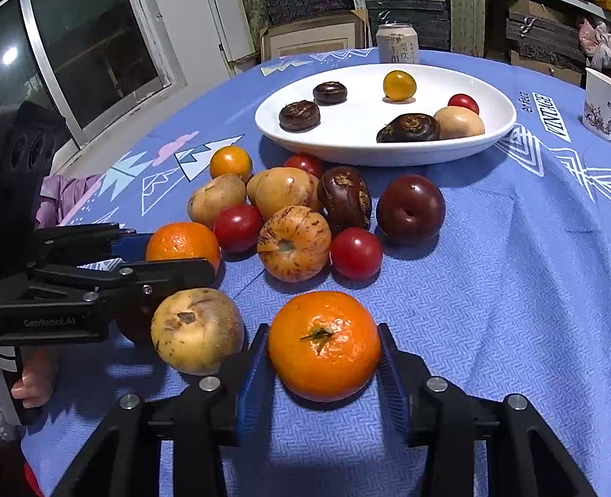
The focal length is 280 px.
[request] How far is the surface at (158,305) from me, looking through this camera?
[reply] 131 mm
[request] How far is the surface at (196,426) from me, looking through this camera?
[reply] 58 mm
[request] How far is the surface at (477,129) from me, looking through this camera?
[reply] 169 mm
[request] How far is the surface at (239,159) from me, looking through this camera?
[reply] 220 mm
[request] How far is the surface at (323,322) from me, looking through this camera?
[reply] 97 mm
[request] How far is the surface at (99,334) from me, looking through this camera?
[reply] 89 mm
[request] How far is the surface at (437,233) from where the picture was taken?
[reply] 156 mm
[request] Calculate the distance from the surface at (158,305) to the surface at (437,233).
[reply] 164 mm
